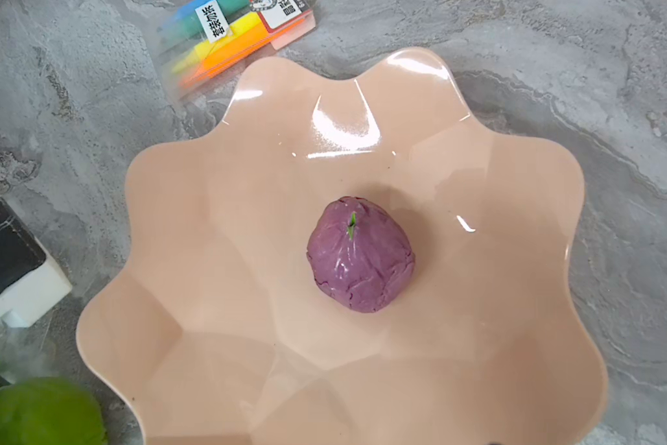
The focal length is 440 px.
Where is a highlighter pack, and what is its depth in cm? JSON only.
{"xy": [248, 10], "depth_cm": 37.1}
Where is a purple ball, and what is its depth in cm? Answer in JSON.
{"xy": [360, 255], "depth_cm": 22.0}
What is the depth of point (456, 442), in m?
0.191
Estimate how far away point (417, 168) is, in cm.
26.2
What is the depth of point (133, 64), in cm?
40.6
